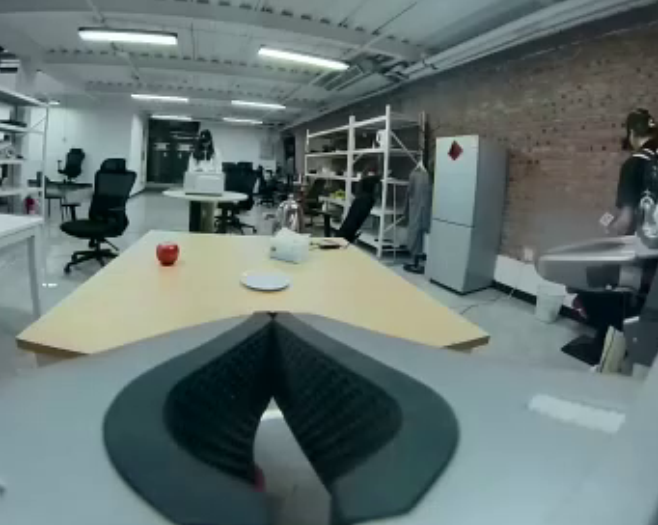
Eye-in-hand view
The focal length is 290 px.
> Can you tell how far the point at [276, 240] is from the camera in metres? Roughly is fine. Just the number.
1.1
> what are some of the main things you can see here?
table, apple, plate, office chairs, shelves, fridge
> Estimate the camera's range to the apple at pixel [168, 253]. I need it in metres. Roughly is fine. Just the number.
0.9
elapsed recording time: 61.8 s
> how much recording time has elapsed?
61.8 s
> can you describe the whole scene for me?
it's a big indoor workspace with a light wooden table up front holding a red apple, a white plate and a crumpled white item. behind it are black office chairs, white shelving and a tall grey fridge against a brick wall. a person in dark clothes is off to the right, and the gripper fills the bottom of the view.
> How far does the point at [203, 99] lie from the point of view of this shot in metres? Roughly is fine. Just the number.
4.4
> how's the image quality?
a bit soft and low-res, with wide-angle distortion
